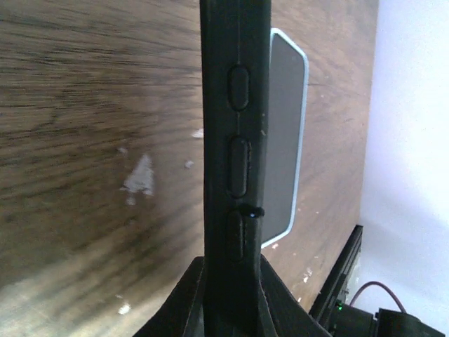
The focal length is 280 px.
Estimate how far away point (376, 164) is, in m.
0.660
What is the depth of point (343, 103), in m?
0.403
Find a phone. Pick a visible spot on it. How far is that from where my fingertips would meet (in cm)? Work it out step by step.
Where the fingertips would meet: at (229, 271), depth: about 9.5 cm
Phone: at (289, 64), depth: about 20.1 cm
Ahead = object depth - fingertip depth = 20.1 - 9.5 = 10.6 cm
Right of the fingertips: about 4.5 cm
Down from the fingertips: about -11.3 cm
Straight-line distance = sqrt(ahead^2 + right^2 + down^2) = sqrt(10.6^2 + 4.5^2 + (-11.3)^2) = 16.1 cm
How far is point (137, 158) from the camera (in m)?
0.116
